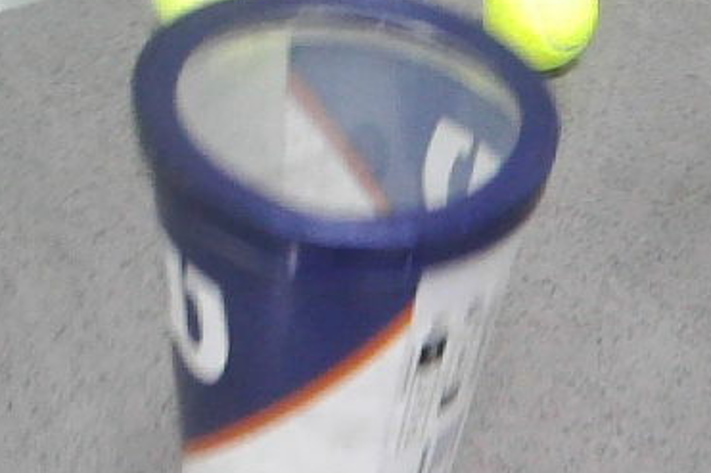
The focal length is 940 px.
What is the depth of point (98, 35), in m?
0.518
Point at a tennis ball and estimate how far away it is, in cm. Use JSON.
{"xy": [541, 0], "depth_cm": 52.0}
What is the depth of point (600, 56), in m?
0.589
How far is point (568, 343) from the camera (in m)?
0.430
